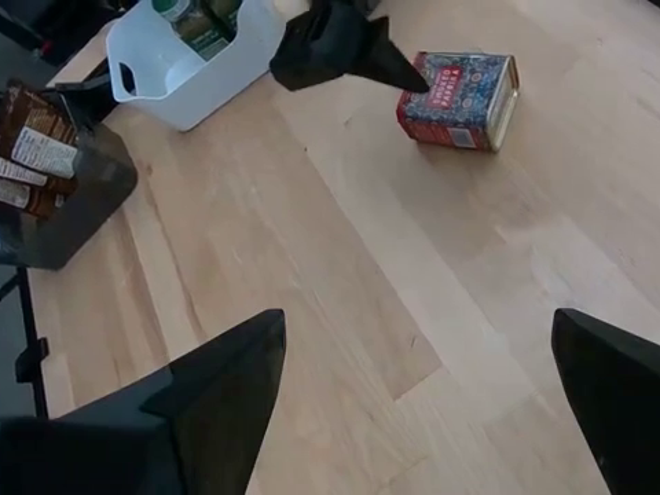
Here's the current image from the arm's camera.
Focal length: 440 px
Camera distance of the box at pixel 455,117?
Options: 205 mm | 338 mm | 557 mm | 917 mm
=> 338 mm
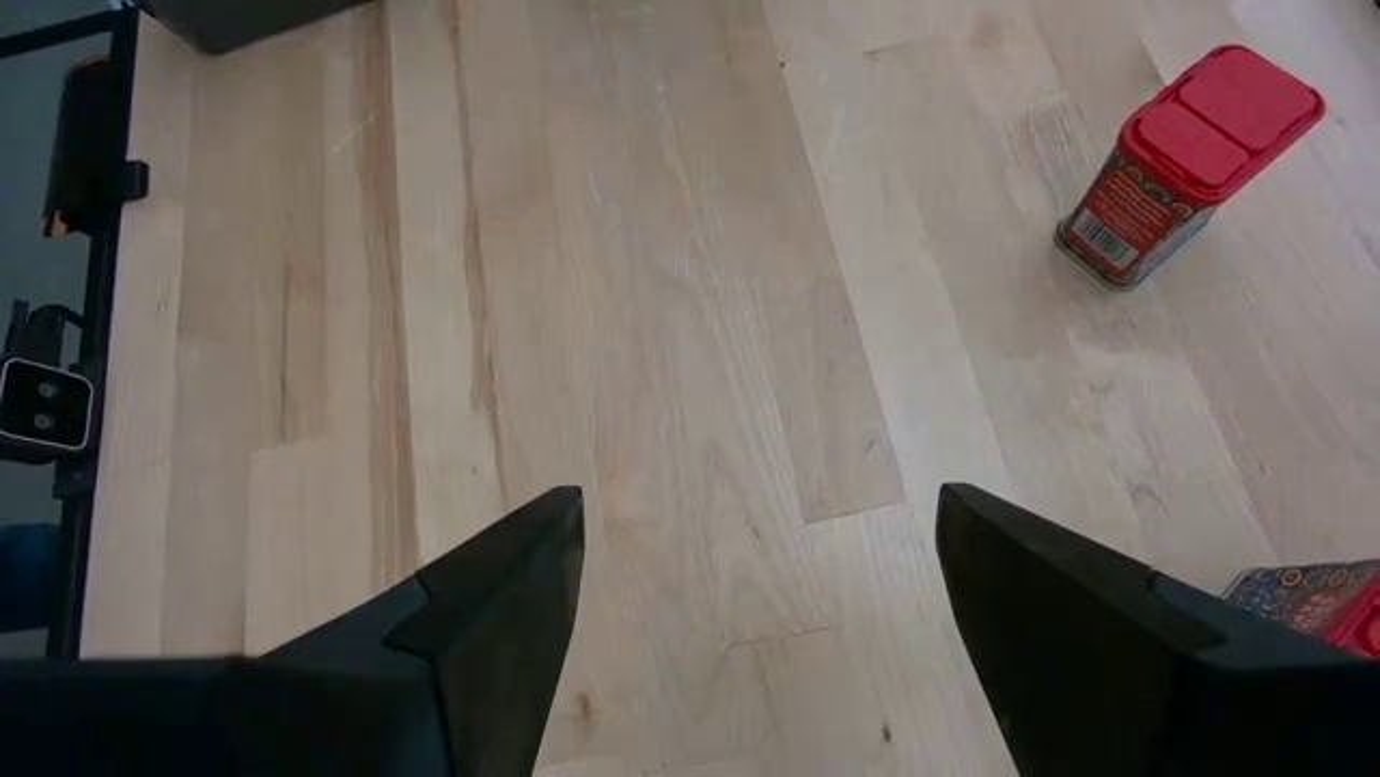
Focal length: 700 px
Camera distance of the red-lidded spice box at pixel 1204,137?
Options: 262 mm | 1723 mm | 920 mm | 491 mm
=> 262 mm
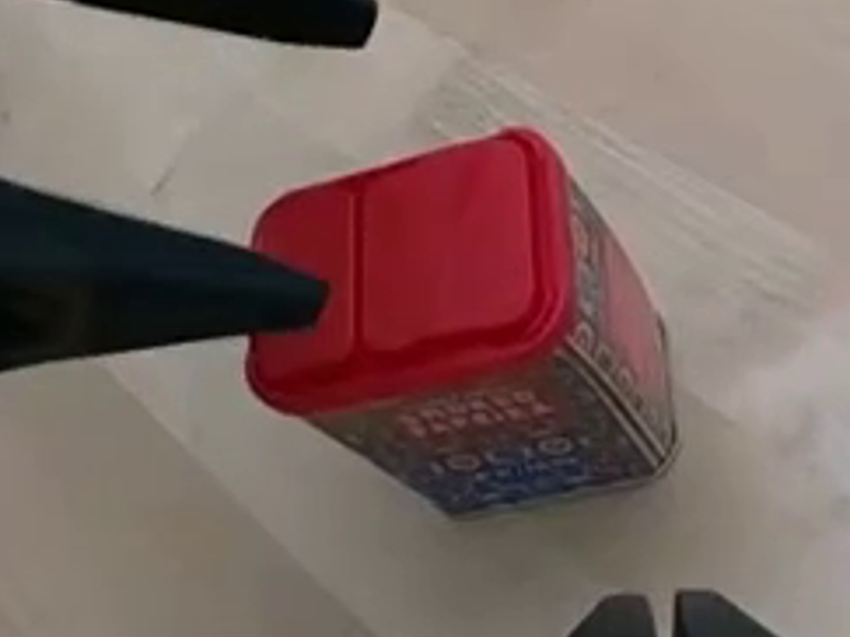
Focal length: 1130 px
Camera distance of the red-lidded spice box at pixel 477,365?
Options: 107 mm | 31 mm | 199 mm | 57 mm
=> 199 mm
